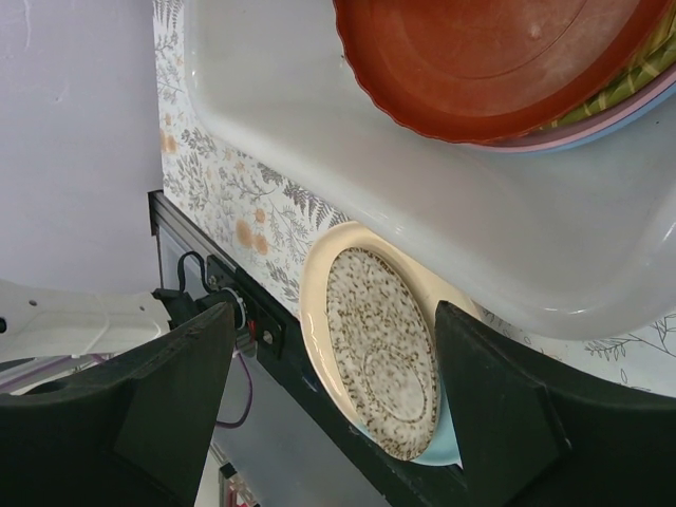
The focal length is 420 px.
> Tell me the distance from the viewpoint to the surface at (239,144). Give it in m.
0.269
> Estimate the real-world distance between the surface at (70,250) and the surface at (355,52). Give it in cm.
67.4
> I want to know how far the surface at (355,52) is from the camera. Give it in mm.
258
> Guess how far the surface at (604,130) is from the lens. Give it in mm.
202
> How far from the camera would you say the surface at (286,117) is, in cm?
28.5
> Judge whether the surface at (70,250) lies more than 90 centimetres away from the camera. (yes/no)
no
